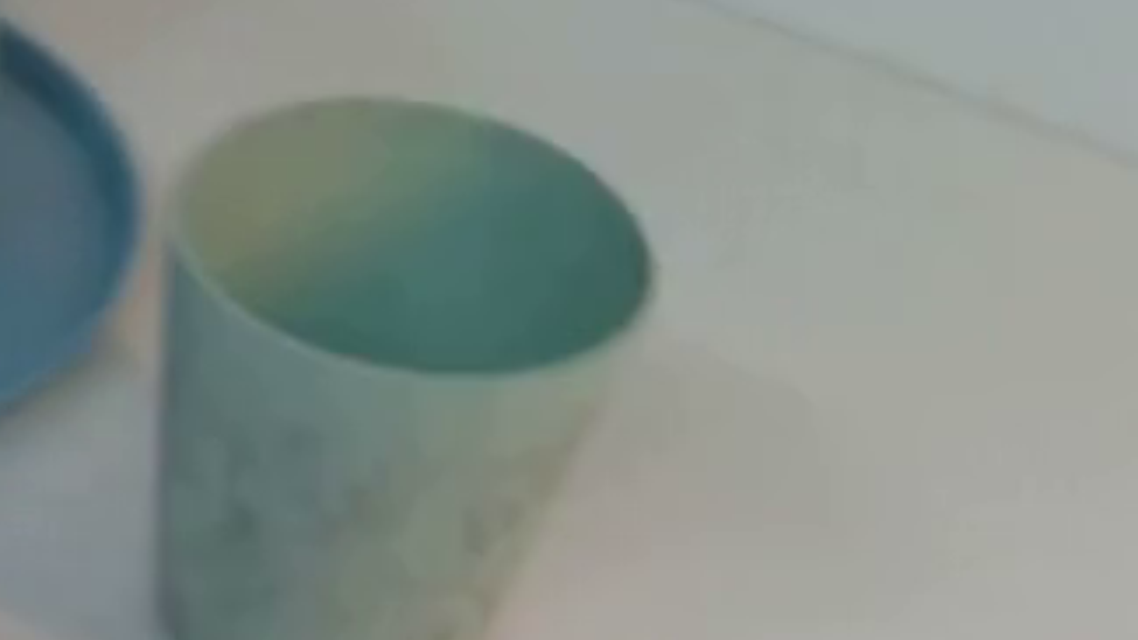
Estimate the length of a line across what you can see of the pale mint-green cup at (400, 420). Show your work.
Real size ≈ 6.4 cm
Opposite edges: (169, 310), (548, 491)
Size in the image = sqrt((548 - 169)^2 + (491 - 310)^2) = 420 px
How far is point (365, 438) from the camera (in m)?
0.310
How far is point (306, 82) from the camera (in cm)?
52.4
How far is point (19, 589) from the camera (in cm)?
36.4
